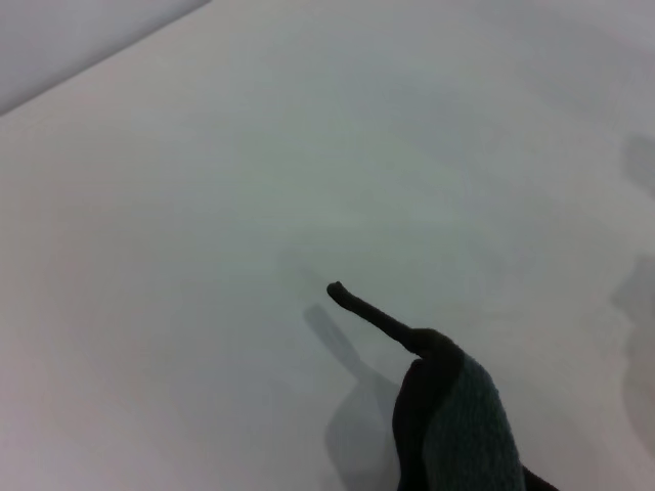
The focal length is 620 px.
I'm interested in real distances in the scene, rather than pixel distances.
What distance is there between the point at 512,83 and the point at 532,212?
0.11m

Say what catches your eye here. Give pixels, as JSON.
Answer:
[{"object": "rag", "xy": [450, 419]}]

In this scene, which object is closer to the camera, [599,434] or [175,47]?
[599,434]

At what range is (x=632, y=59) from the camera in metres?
0.43

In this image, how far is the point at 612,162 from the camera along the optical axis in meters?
0.35

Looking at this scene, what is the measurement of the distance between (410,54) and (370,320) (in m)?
0.21

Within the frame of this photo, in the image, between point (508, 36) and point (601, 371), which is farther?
point (508, 36)

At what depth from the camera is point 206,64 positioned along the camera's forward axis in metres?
0.35

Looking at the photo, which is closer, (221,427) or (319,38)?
(221,427)

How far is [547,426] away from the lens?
0.797 ft

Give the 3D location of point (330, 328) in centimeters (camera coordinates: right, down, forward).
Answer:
(0.4, 3.3, 25.6)

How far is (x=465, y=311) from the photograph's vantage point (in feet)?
0.89

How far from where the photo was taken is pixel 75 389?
22.5 centimetres

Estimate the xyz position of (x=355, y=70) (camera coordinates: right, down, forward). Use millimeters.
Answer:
(21, -107, 374)

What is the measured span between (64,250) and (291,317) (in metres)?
0.10

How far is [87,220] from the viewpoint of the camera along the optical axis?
273 mm

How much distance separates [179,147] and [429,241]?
0.13 m

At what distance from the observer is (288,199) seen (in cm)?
29.9
